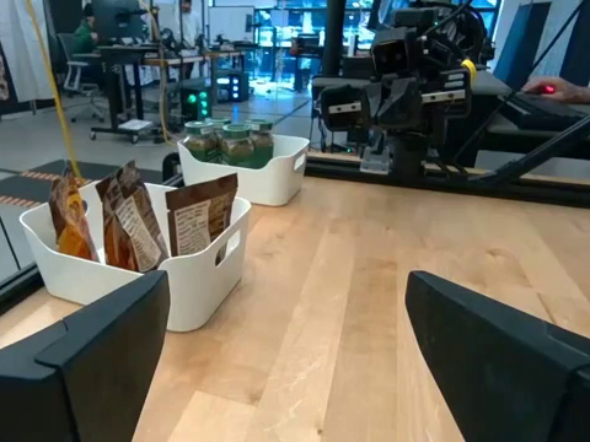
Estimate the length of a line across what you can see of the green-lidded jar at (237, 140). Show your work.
Physical span ~ 6.7 cm
Edges: (237, 124), (237, 166)
Span in the image = 166 - 124 = 42 px
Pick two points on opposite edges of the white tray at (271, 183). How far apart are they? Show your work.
Physical span ~ 20.2 cm
Edges: (182, 170), (304, 170)
Span in the image = 304 - 182 = 122 px
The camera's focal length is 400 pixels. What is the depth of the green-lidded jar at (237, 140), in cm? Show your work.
Depth = focal length * physical span / span in the image = 400 * 6.7 / 42 = 63.8 cm
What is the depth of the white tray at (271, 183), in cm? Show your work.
Depth = focal length * physical span / span in the image = 400 * 20.2 / 122 = 66.2 cm
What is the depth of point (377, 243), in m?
0.510
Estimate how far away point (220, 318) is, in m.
0.368
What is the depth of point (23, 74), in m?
5.643
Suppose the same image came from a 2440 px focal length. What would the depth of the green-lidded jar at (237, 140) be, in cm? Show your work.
Depth = focal length * physical span / span in the image = 2440 * 6.7 / 42 = 389.2 cm
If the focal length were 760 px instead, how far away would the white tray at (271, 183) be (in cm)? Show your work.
Depth = focal length * physical span / span in the image = 760 * 20.2 / 122 = 125.8 cm
